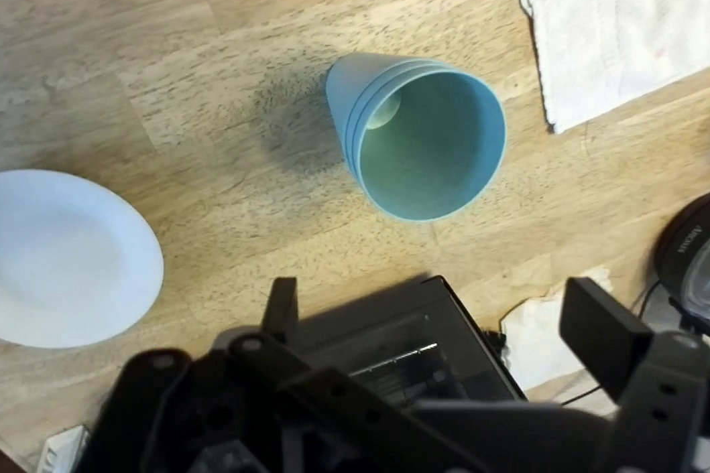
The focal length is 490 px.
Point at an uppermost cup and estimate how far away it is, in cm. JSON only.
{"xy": [440, 147], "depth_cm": 33.6}
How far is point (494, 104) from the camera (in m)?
0.268
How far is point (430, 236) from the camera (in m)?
0.501
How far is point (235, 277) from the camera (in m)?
0.471
